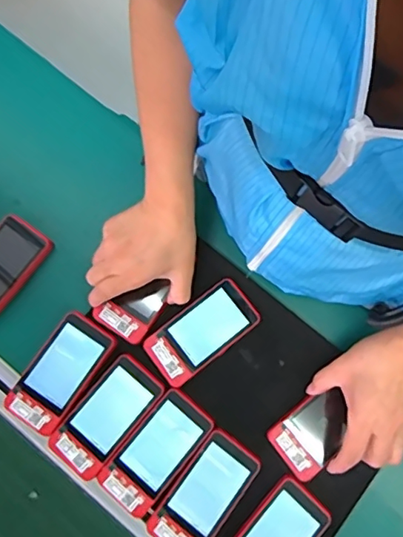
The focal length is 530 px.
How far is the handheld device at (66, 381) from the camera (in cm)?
55.6
